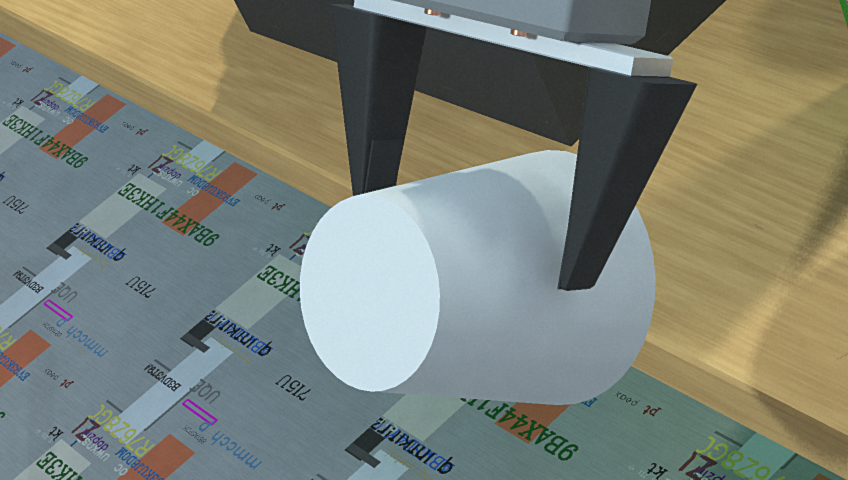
Next, the distance between the point at (411,75) and the cup near (473,289). Spell it out.
Nine centimetres
Let me know the depth of the cup near (473,289). Spell it out.
Fifty-eight centimetres
Find which of the point at (560,361) and the point at (58,422) lies farther from the camera.
The point at (58,422)
Depth to the point at (279,40), please. Spell it out.
One hundred twelve centimetres
From where this photo was taken, how far away is the point at (60,389)? Spell it out.
Two hundred twenty-three centimetres
Looking at this photo, what's the depth of the point at (28,251)? Spell it out.
Two hundred forty-six centimetres
